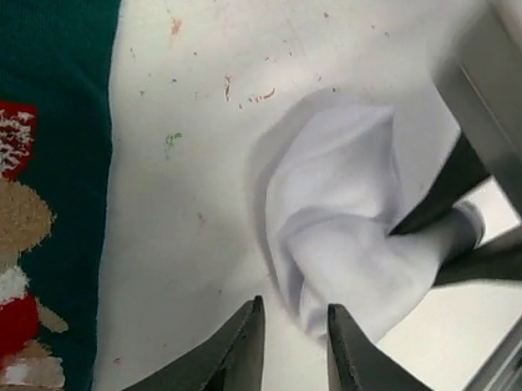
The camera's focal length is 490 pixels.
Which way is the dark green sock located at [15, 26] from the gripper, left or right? Left.
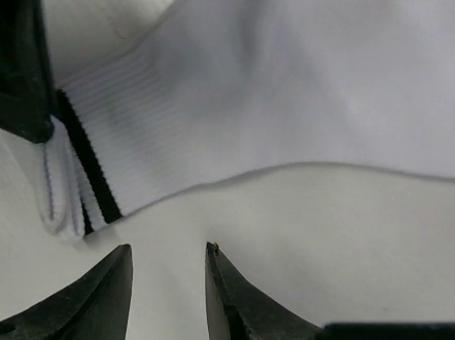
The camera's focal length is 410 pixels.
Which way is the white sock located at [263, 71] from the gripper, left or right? Right.
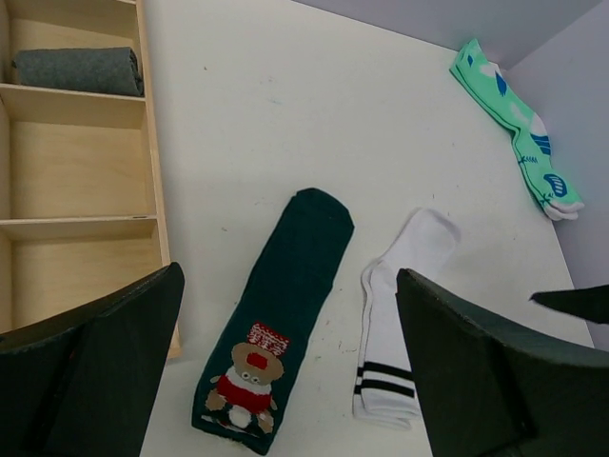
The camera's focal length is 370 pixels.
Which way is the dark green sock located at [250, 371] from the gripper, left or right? Left.
